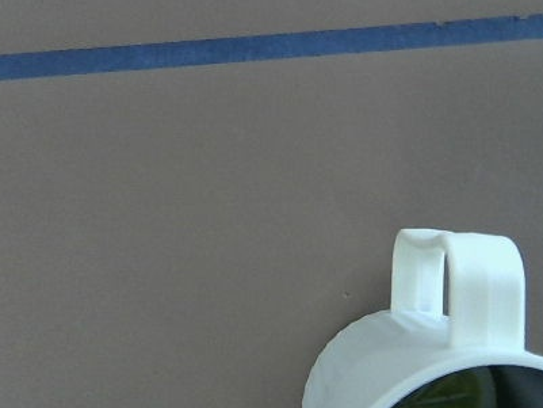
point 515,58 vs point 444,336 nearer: point 444,336
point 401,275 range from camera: 9 inches
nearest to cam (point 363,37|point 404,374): point 404,374
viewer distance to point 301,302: 9 inches
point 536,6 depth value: 10 inches
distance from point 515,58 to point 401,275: 4 inches
